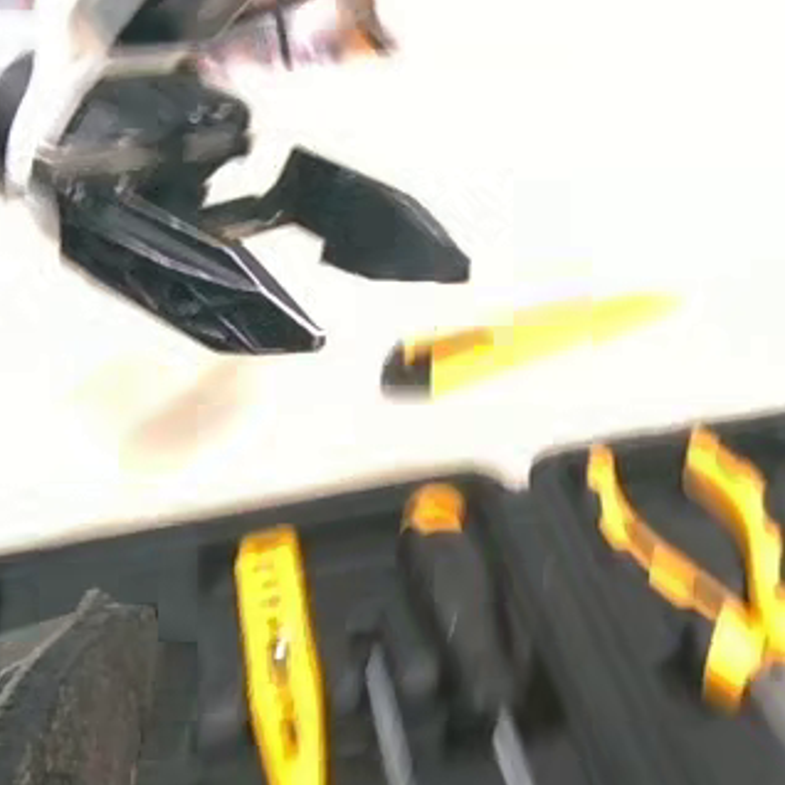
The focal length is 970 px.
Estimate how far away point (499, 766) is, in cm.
23.4
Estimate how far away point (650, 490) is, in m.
0.312
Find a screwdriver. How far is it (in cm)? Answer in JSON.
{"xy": [448, 571], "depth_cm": 27.7}
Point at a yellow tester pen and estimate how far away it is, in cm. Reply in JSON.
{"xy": [272, 596], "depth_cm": 28.1}
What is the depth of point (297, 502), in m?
0.304
